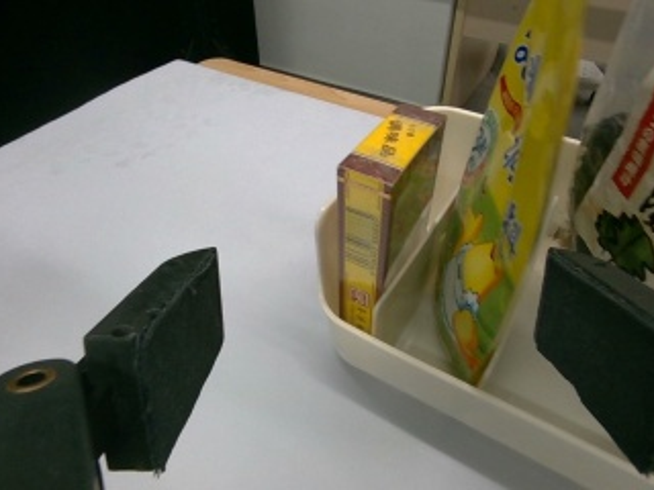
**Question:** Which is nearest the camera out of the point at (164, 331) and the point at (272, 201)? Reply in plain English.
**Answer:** Pretty sure it's the point at (164, 331).

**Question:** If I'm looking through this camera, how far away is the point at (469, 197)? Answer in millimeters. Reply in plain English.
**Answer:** Around 215 mm.

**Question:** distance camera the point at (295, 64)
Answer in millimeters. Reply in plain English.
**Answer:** The depth is 1615 mm.

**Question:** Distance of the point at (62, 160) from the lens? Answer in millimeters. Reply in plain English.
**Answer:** Depth: 401 mm.

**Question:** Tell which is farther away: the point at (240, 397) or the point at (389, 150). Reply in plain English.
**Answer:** That's the point at (240, 397).

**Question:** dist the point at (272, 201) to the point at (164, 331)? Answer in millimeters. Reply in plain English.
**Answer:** Estimated: 286 mm.

